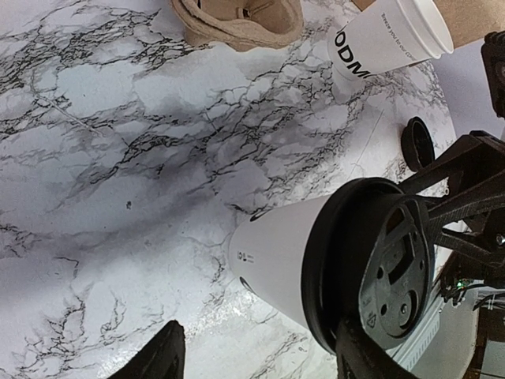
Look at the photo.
### Is the lidless white cup @ (x=397, y=33) less than 13 cm away from the gripper tips or not? Return JSON.
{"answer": false}

